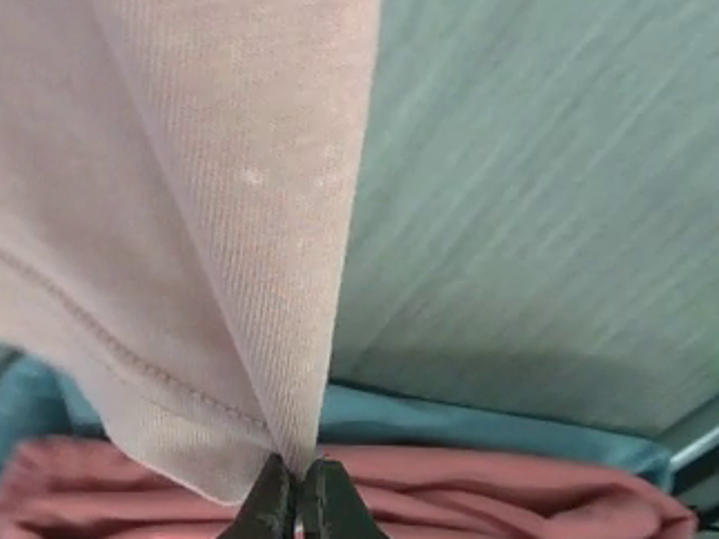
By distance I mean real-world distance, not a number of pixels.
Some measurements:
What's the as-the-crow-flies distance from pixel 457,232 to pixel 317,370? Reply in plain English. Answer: They're about 8.4cm apart.
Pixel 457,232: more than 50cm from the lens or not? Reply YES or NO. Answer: NO
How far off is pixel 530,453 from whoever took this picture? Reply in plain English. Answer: Depth: 29.2cm.
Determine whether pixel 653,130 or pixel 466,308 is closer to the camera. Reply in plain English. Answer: Pretty sure it's pixel 653,130.
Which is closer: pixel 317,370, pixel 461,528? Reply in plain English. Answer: Pixel 317,370.
